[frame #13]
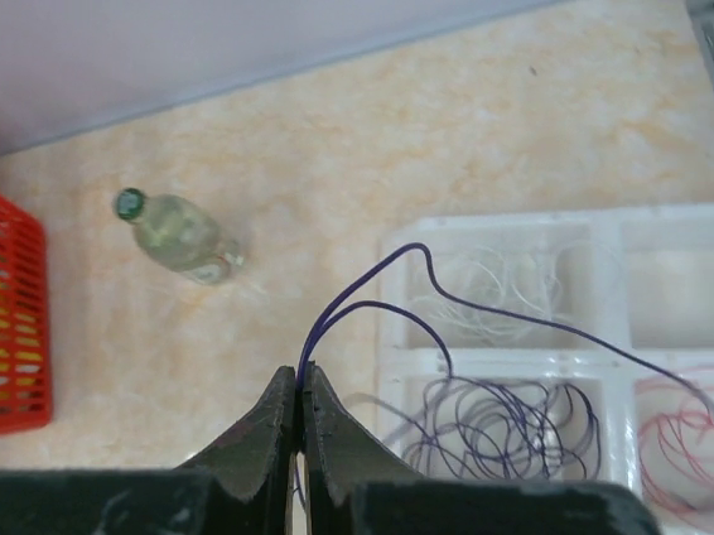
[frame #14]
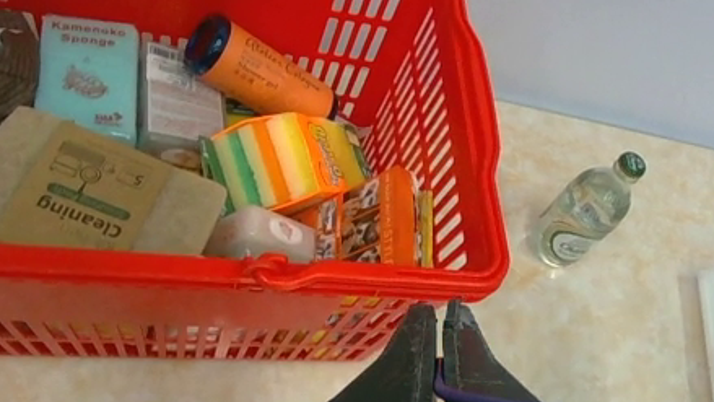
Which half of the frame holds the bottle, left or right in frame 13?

Left.

